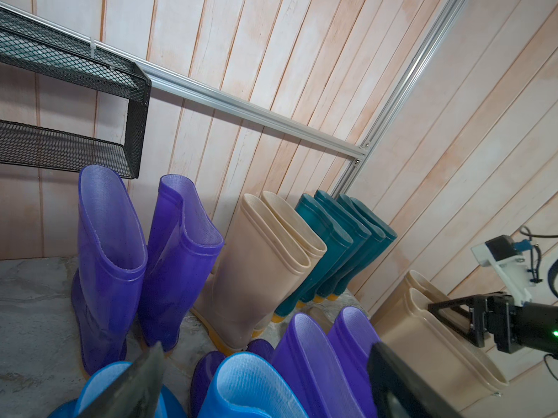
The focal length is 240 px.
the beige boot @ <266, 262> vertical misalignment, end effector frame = down: 13.0 cm
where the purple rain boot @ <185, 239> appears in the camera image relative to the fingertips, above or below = above
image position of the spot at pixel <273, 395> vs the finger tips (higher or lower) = lower
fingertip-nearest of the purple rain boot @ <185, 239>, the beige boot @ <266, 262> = the purple rain boot
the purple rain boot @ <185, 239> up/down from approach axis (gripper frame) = down: 5.7 cm
